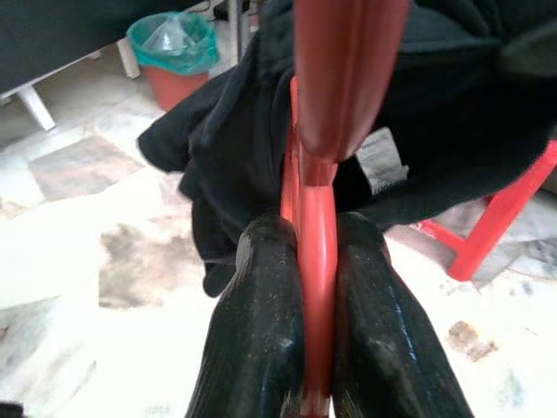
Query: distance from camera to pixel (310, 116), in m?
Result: Approx. 0.062 m.
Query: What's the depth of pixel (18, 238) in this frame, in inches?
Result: Approx. 33.9 in.
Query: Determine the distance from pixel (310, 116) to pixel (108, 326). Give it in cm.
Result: Approx. 83.5 cm.
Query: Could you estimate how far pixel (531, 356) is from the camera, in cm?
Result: Approx. 79.6 cm.
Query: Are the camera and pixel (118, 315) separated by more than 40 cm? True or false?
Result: True.
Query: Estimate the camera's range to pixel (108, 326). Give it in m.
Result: Approx. 0.756 m.
